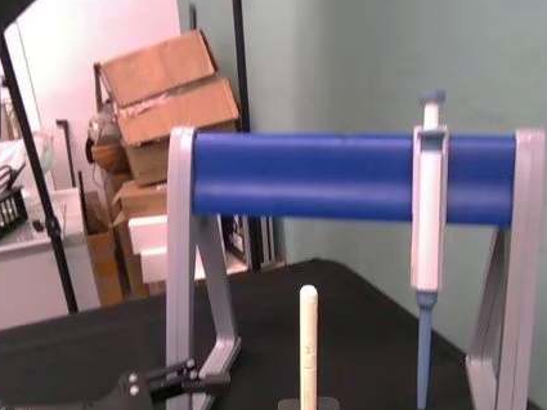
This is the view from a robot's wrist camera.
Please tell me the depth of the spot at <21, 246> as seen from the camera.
1.116 m
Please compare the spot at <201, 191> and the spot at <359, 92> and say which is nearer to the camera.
the spot at <201, 191>
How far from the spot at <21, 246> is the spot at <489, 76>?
0.998 m
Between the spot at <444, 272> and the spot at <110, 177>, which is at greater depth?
the spot at <110, 177>
